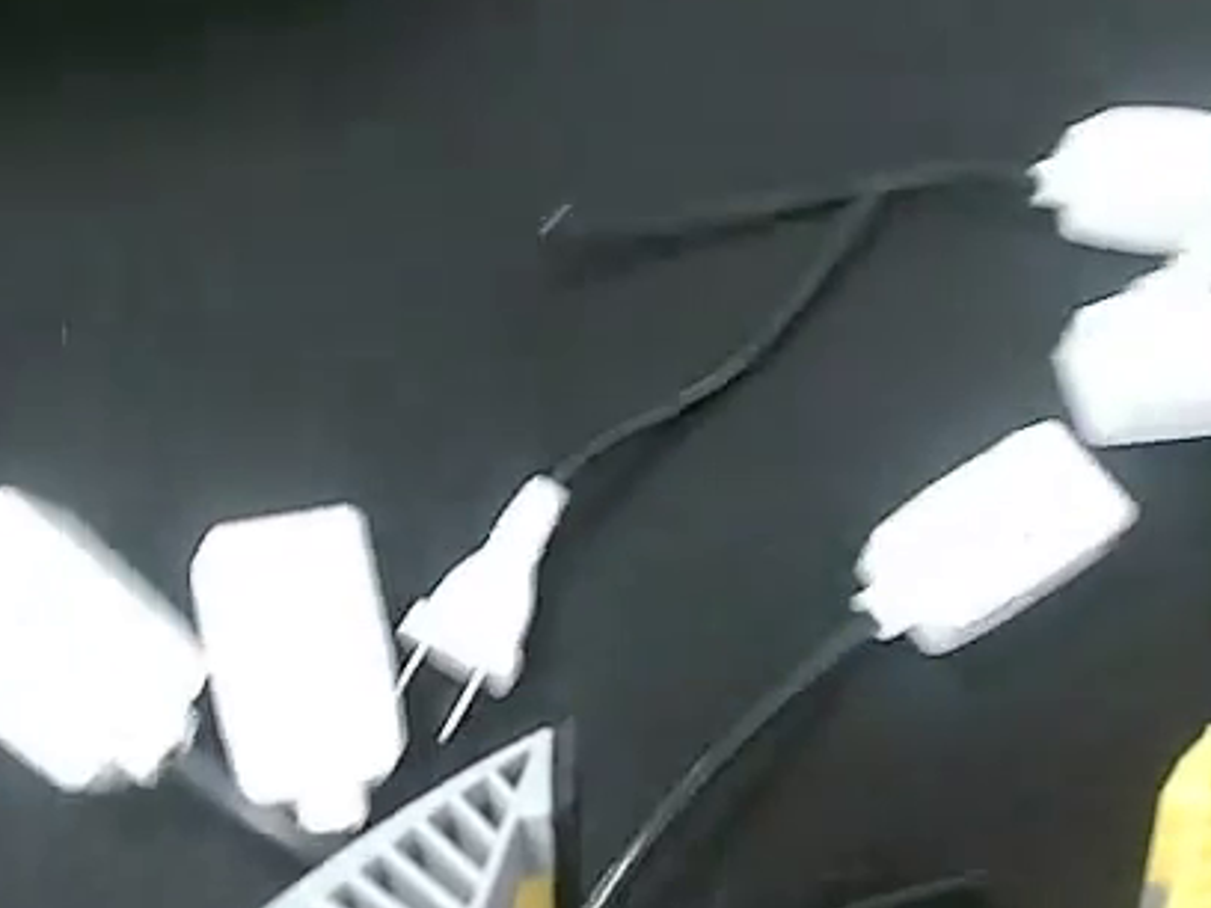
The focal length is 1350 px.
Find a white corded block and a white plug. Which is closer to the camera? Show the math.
White corded block: at (31, 624), depth ~ 24.1 cm
White plug: at (992, 535), depth ~ 27.3 cm
Compare the depths: 24.1 < 27.3
Closer to the camera: white corded block
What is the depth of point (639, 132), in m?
0.340
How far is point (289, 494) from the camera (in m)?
0.281
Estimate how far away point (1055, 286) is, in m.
0.333
